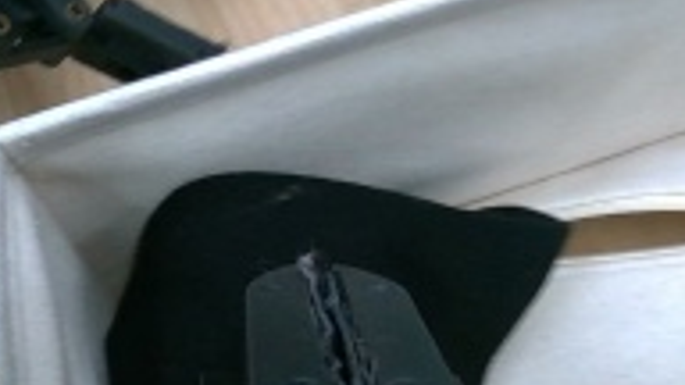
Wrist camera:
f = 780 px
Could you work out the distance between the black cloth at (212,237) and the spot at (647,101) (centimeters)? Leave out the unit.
12.4
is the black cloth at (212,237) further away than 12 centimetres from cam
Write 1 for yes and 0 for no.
1
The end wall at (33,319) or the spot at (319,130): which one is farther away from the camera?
spot at (319,130)
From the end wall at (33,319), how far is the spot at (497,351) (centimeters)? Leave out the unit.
11.4
